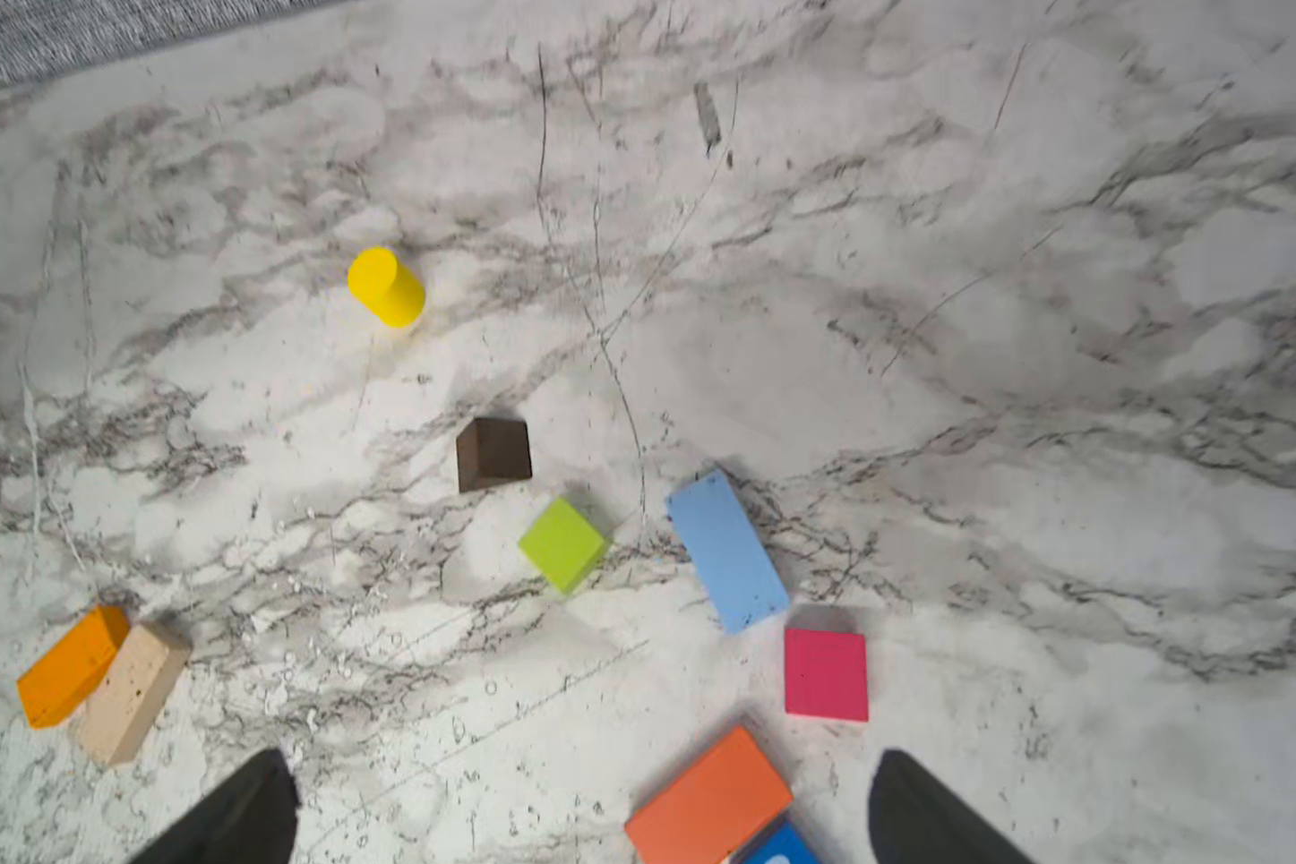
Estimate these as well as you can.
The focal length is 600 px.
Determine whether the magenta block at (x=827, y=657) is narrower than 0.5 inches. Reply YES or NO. NO
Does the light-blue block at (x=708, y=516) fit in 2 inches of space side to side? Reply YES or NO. YES
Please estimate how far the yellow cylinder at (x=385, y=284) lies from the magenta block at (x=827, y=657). about 10.4 inches
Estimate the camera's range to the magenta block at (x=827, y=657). about 9.2 inches
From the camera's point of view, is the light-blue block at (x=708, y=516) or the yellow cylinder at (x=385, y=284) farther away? the yellow cylinder
